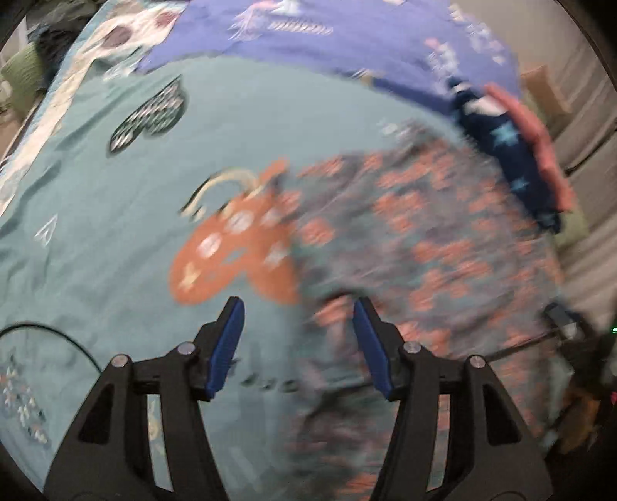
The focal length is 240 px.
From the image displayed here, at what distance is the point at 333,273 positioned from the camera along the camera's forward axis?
15.5cm

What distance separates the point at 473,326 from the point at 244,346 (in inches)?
7.33

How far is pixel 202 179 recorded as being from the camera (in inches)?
9.17

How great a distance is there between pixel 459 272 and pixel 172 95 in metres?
0.458

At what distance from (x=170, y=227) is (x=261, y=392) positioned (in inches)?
6.85

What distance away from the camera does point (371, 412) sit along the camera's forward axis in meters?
0.117

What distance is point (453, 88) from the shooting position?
36.5cm

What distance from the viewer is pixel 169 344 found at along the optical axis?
6.18 inches

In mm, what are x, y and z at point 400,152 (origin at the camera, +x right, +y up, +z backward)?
(113, 102, -231)

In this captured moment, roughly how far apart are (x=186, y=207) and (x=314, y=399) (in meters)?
0.207

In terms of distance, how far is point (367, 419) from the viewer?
115 millimetres

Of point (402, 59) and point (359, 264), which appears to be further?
point (402, 59)

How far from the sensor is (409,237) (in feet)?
0.587

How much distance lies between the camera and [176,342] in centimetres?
15.7

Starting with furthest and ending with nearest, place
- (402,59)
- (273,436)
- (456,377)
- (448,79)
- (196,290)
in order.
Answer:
(402,59), (448,79), (196,290), (273,436), (456,377)

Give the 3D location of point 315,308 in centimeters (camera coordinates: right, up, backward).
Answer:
(1.1, -4.1, -14.7)

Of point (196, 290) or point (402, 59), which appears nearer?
point (196, 290)
